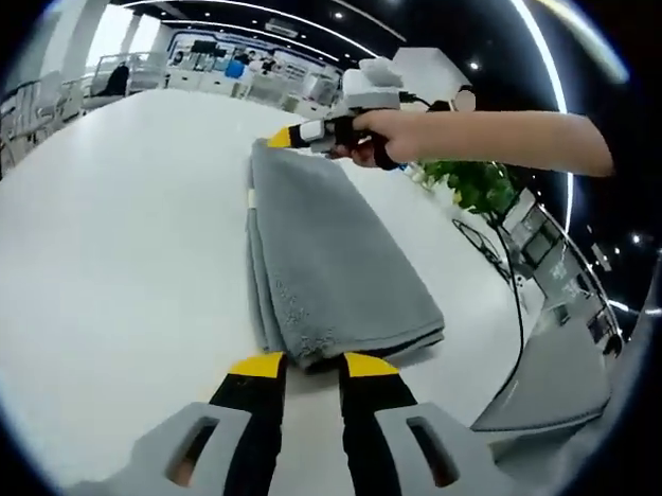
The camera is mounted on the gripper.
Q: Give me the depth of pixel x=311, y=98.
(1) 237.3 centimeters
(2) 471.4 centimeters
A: (1)
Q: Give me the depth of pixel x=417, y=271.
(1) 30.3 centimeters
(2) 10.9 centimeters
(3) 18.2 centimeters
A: (1)
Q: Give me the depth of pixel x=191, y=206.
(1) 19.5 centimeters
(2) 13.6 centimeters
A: (1)
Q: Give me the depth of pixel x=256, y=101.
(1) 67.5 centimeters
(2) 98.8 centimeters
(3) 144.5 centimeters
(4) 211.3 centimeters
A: (4)
